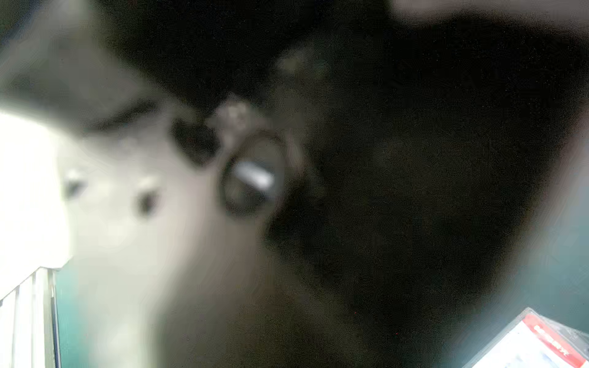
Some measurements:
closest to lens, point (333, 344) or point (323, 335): Point (333, 344)
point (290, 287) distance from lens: 0.221 meters
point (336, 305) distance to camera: 0.211 meters
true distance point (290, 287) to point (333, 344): 0.170 meters
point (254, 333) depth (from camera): 0.217 meters
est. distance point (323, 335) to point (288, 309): 0.041 meters
